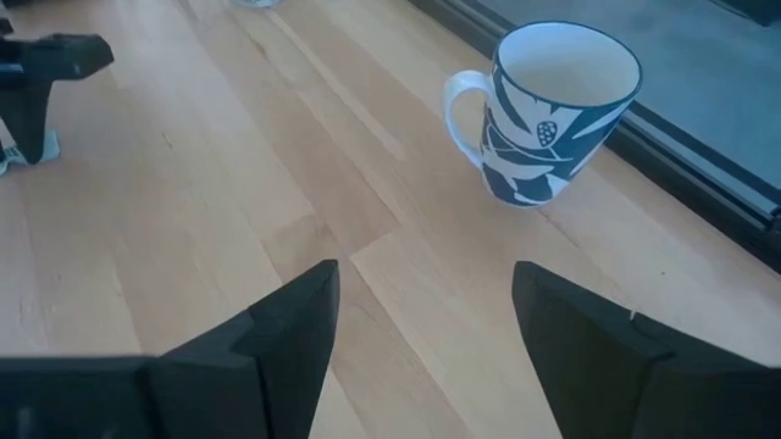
> How far off is the blue-and-white mug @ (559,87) from the hand's fingertips? A rough figure will do. Use a full sentence.
The blue-and-white mug lies roughly 23 cm from the fingertips.
